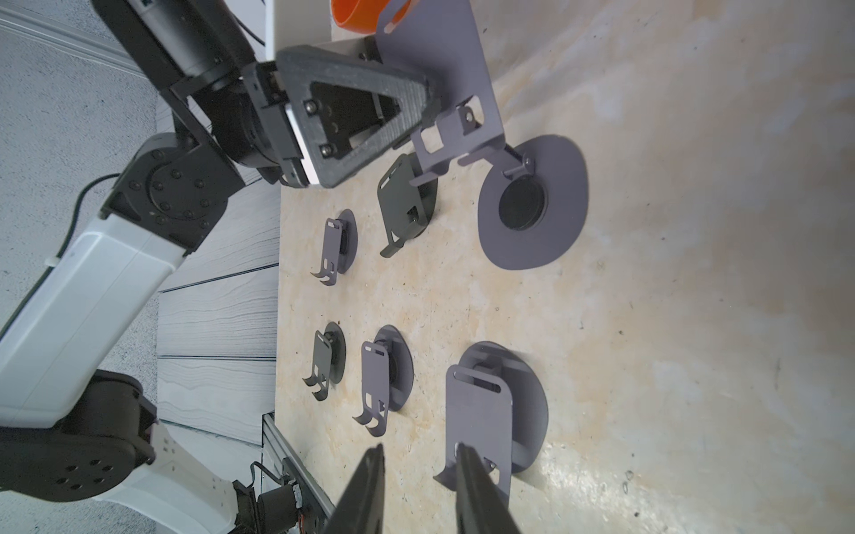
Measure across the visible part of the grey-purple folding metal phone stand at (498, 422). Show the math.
Real size ≈ 7.2 cm
Opposite edges: (445, 417), (546, 428)
Size in pixels = √((546 − 445)² + (428 − 417)²) = 102 px
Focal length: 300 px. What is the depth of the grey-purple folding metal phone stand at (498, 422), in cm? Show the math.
Depth = focal length × real size / size in pixels = 300 × 7.2 / 102 = 21.2 cm
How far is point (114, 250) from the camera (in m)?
0.22
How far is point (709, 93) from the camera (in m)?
0.14
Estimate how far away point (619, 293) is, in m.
0.16
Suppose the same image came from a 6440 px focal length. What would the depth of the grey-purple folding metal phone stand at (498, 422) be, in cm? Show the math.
Depth = focal length × real size / size in pixels = 6440 × 7.2 / 102 = 454.6 cm
